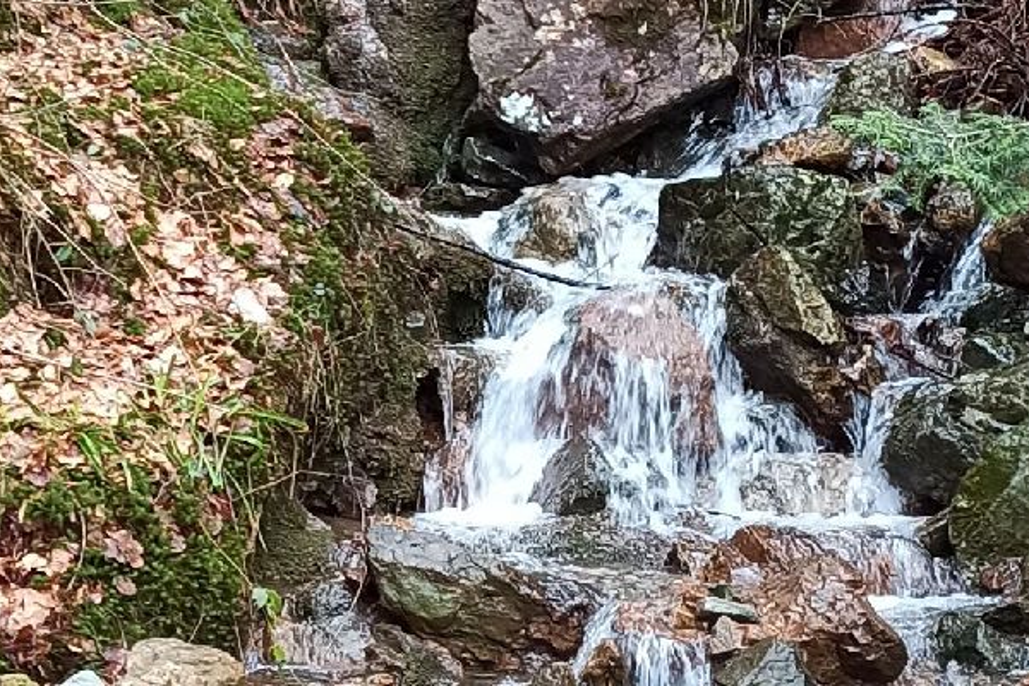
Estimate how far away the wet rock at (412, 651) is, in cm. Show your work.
Edge pixels: (370, 637), (465, 678)
Actual span ≈ 29.3 cm
Span in the image = √((465 − 370)² + (678 − 637)²) = 103 px
Focal length ≈ 1760 px
Distance = focal length × actual span ÷ span in the image = 1760 × 29.3 ÷ 103 = 500.7 cm
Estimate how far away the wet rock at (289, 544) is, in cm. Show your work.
Edge pixels: (280, 486), (280, 589)
Actual span ≈ 30.4 cm
Span in the image = 589 − 486 = 103 px
Distance = focal length × actual span ÷ span in the image = 1760 × 30.4 ÷ 103 = 519.5 cm
